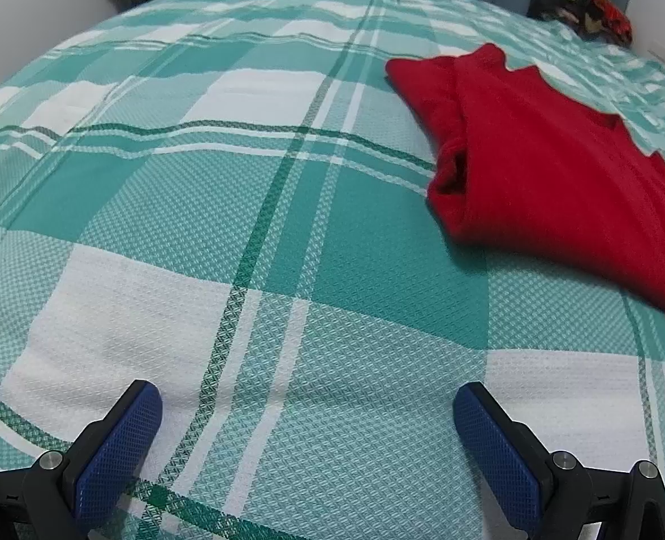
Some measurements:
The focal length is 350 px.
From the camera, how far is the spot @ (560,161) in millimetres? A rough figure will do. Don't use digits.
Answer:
one hundred sixty millimetres
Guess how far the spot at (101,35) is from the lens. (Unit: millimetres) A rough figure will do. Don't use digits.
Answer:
three hundred nine millimetres
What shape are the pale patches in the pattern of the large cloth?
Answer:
Roughly rectangular.
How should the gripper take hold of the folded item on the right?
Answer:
Pinch a folded edge gently.
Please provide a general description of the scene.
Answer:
A teal and white plaid cloth covers a broad, soft-looking surface, with a folded red fabric item resting on it at the right. Two black gripper fingers with blue pads are visible at the bottom of the view. A dark, multicoloured item with some red appears in the background at the upper right.
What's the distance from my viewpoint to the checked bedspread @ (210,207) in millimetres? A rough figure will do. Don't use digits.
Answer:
one hundred twenty-six millimetres
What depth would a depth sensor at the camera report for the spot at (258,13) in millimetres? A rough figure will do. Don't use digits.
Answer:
three hundred forty-six millimetres
